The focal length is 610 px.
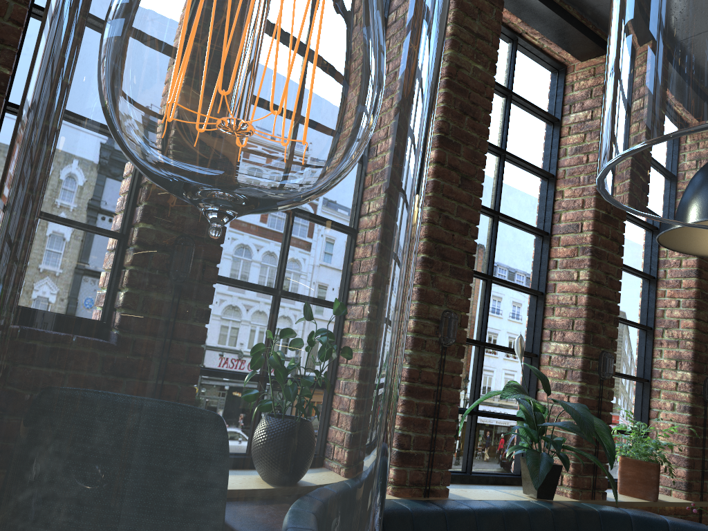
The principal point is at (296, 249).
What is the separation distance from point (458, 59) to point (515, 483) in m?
2.13

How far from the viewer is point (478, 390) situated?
3039mm

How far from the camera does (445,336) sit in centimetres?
248

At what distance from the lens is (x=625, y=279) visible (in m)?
3.93

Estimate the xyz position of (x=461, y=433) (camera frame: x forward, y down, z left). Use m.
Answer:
(2.99, 0.90, -0.81)

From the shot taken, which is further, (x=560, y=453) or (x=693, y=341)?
(x=693, y=341)

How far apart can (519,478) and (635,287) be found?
1.65 metres

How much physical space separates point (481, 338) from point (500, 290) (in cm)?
29

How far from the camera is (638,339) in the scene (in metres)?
3.99

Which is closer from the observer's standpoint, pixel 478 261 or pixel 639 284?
pixel 478 261

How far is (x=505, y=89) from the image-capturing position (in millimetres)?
3277

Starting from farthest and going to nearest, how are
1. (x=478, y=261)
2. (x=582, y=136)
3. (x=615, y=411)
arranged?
(x=615, y=411), (x=582, y=136), (x=478, y=261)

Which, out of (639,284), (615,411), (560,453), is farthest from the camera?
(639,284)

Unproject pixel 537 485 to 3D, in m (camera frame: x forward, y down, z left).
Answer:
(2.64, 1.02, -1.05)

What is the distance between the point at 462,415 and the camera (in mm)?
3001

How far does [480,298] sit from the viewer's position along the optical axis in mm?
3121

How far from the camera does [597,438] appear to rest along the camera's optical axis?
9.70 feet

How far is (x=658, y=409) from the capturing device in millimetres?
3899

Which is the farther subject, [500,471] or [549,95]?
[549,95]

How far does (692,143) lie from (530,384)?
3.43m

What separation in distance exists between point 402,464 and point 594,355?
1.42m

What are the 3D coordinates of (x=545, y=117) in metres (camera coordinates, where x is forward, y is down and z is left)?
(3.52, -0.76, -1.44)

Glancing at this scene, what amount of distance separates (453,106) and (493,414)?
1.55 m
